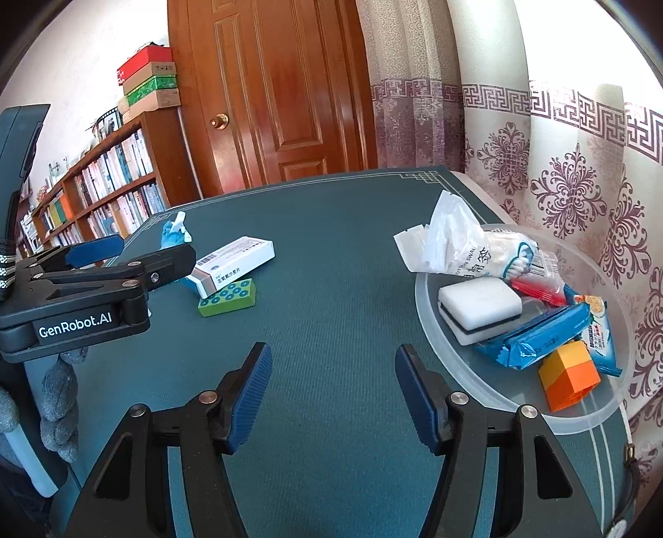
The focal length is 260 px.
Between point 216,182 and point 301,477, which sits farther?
point 216,182

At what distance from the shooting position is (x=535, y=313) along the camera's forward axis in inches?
7.09

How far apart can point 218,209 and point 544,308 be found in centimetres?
56.2

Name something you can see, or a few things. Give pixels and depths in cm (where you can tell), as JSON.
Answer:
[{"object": "clear bowl", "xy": [507, 385]}, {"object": "swab bag", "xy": [468, 252], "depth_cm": 17.3}, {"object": "white sponge", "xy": [478, 308], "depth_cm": 16.2}, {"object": "orange block", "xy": [569, 376]}, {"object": "blue wrapper", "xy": [534, 339], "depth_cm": 11.8}]

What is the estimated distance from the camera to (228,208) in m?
0.474

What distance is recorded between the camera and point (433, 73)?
0.378 metres

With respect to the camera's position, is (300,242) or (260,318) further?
(300,242)

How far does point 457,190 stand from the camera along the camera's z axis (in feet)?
1.290

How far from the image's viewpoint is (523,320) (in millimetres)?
178

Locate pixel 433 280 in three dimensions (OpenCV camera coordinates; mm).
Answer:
(80, 0, 193)

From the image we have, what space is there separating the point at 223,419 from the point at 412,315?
0.176 meters

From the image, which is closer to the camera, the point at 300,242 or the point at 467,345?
the point at 467,345

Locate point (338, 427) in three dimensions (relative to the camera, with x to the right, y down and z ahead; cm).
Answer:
(0.4, 9.6, 14.6)

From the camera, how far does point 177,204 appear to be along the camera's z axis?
2.903ft

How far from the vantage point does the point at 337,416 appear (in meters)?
0.152

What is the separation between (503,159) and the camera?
36.7 cm

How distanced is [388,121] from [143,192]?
41.88 inches

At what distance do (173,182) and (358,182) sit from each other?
838 millimetres
